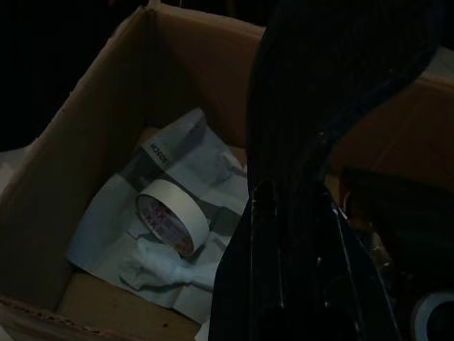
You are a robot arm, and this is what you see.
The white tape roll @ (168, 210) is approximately 7.4 centimetres in width.
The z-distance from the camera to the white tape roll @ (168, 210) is 36.8 centimetres.
